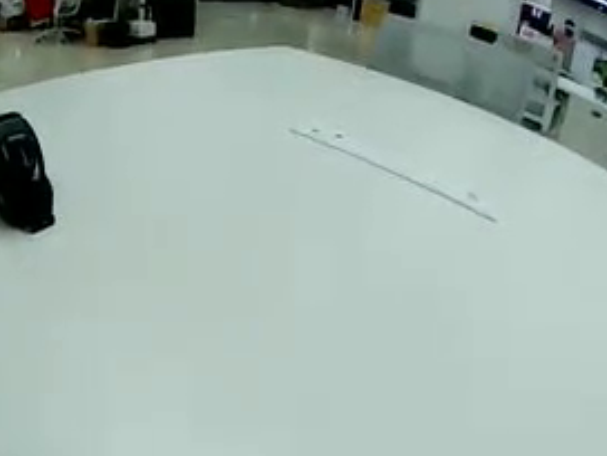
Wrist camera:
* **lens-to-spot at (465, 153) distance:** 28.6 inches.
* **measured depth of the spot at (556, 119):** 100.7 inches.
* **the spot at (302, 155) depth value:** 22.6 inches.
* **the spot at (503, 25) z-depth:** 191.4 inches.
